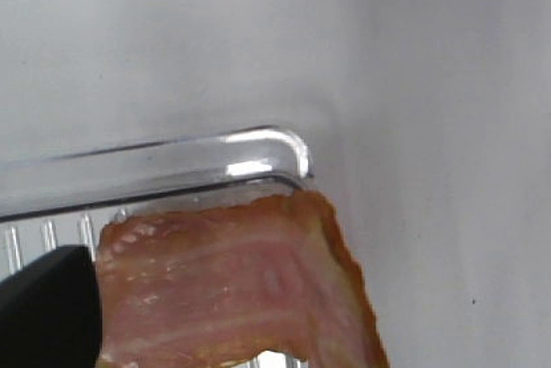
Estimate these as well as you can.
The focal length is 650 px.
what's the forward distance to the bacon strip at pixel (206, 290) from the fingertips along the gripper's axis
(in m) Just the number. 0.060
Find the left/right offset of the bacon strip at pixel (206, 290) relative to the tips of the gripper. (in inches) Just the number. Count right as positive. -1.7
